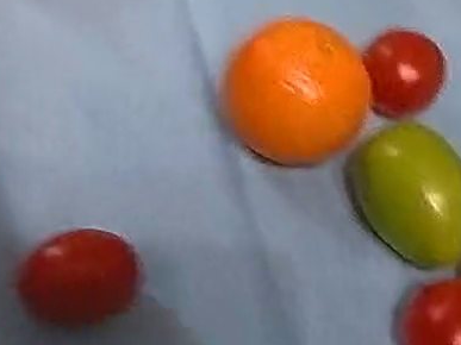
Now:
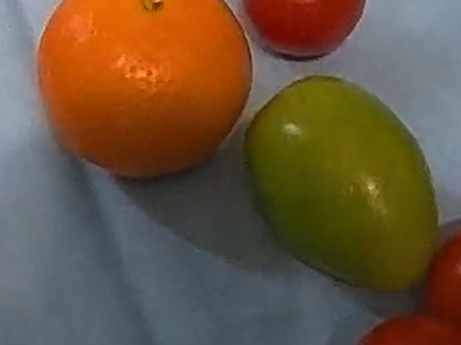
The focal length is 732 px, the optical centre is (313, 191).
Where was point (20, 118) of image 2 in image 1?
[187, 102]
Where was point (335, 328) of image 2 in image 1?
[397, 286]
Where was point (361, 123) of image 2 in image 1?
[438, 153]
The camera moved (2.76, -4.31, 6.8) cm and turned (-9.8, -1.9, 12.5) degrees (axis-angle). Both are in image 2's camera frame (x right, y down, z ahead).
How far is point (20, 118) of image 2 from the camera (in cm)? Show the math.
Match in image 1: (187, 102)
Lens distortion: too large to triangulate
Estimated depth: about 16.6 cm
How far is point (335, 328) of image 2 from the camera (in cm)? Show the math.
Match in image 1: (397, 286)
Lens distortion: small
Without the rotation = (397, 286) rotated by (9.8, 1.9, -12.5) degrees = (426, 138)
Disparity in y = 138 - 328 = -190 px
Pixels from centre = 138 - 191 = -53 px
Depth = (focal length * move down - pixels from centre * move ahead) / disparity = (732 * (-4.31) - (-53) * 6.8) / (-190) = (-3154.92 - (-360.4)) / (-190) = -2794.52 / (-190) = 14.7 cm
